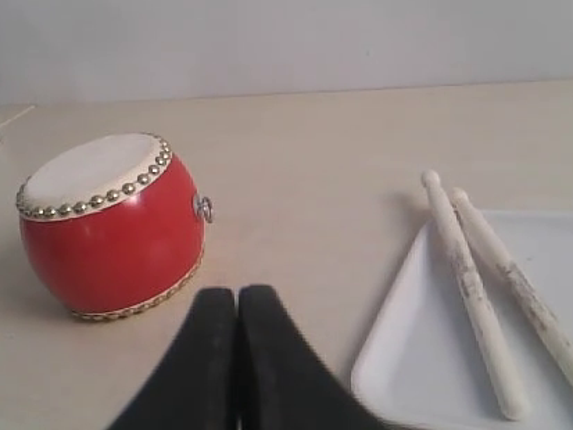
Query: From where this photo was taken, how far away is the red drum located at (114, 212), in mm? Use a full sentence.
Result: Seen from the camera, the red drum located at (114, 212) lies at a depth of 476 mm.
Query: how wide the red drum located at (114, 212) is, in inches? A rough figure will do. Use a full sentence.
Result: The breadth of the red drum located at (114, 212) is about 5 in.
